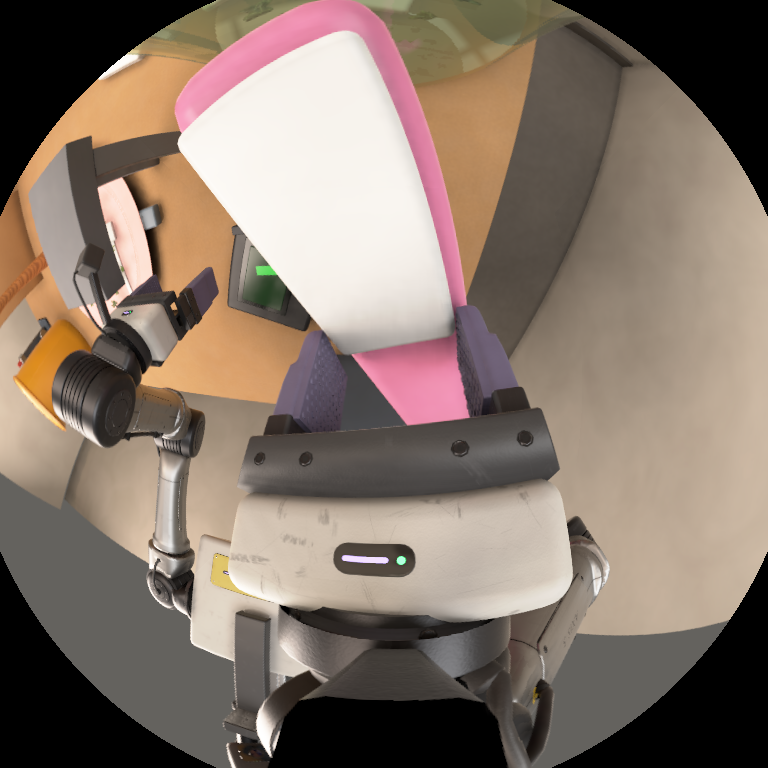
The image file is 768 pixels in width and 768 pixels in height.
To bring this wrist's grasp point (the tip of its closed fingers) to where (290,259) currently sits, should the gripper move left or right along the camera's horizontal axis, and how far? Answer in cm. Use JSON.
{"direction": "left", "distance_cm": 3.9}

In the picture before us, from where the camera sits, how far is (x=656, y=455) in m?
0.465

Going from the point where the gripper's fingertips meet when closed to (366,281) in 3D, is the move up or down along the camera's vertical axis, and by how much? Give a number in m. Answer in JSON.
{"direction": "up", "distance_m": 0.018}

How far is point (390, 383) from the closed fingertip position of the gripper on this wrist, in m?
0.054

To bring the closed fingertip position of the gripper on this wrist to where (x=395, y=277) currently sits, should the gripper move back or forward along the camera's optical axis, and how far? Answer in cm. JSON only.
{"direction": "back", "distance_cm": 4.3}

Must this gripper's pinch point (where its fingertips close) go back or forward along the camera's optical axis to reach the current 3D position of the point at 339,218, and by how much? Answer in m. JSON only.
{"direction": "back", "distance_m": 0.064}

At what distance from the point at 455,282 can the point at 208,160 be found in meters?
0.109

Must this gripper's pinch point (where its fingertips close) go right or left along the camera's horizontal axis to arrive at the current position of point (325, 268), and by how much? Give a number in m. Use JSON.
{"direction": "left", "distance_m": 0.027}

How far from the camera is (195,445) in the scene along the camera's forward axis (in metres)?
0.388

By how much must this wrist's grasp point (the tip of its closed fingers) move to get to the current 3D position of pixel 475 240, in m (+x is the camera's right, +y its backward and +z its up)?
(0.160, -0.255, 0.239)

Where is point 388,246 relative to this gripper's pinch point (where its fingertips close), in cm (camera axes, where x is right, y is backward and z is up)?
(-0.4, 5.4, 2.5)

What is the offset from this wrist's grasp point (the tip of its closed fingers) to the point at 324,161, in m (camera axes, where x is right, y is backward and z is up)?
(-0.022, 0.081, 0.040)

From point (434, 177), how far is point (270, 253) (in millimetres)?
63

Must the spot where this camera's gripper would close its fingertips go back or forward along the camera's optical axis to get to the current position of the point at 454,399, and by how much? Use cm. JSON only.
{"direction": "forward", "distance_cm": 7.2}

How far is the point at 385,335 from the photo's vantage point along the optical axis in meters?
0.117

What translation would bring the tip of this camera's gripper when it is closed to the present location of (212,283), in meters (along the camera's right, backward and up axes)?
(-0.206, -0.102, 0.098)

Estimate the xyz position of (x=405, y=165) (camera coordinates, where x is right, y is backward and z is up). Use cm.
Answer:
(0.6, -5.0, 5.9)

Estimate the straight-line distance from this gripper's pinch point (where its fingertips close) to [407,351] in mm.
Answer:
18

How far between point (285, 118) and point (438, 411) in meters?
0.224

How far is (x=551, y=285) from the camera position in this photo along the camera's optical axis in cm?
112.5
